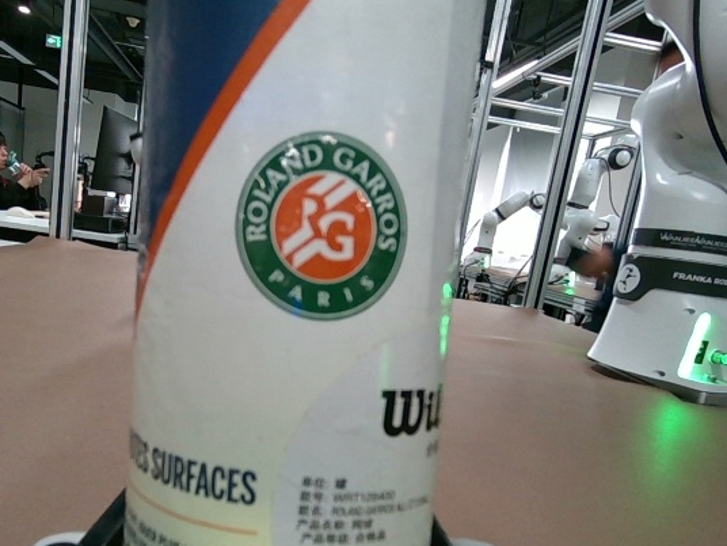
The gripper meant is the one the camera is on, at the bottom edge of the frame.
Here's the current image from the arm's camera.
Is the can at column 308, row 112 to the gripper's left or to its right? Right
What distance separates the can from the camera? About 8.3 cm
Would the jaws have to travel up or down in the wrist-cam image to be aimed directly at the can? Up
